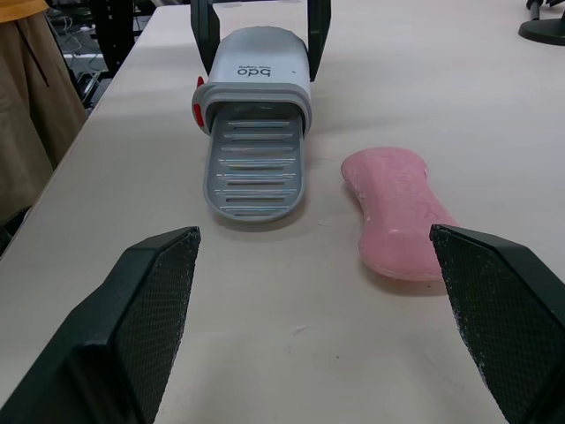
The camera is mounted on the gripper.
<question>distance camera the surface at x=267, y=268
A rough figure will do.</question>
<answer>Looks like 16 cm.</answer>
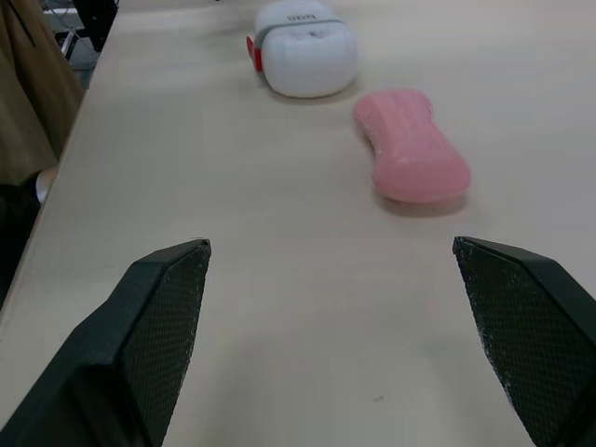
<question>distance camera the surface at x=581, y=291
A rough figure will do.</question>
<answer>Looks like 7 cm.</answer>
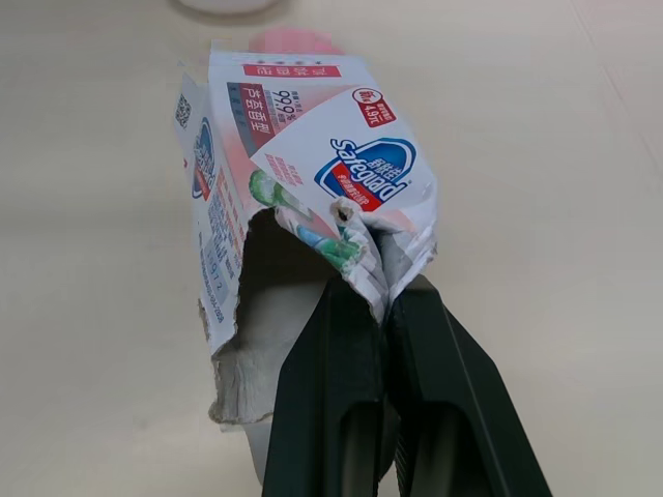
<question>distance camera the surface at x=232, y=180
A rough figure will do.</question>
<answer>Looks like 10 cm.</answer>
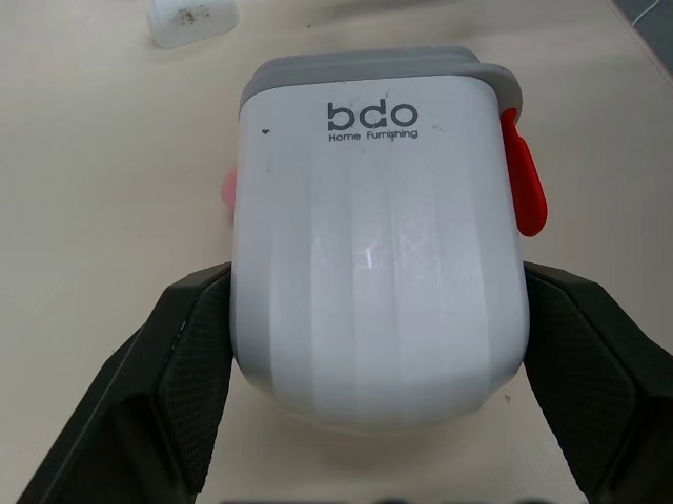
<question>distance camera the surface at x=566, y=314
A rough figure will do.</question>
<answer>Looks like 7 cm.</answer>
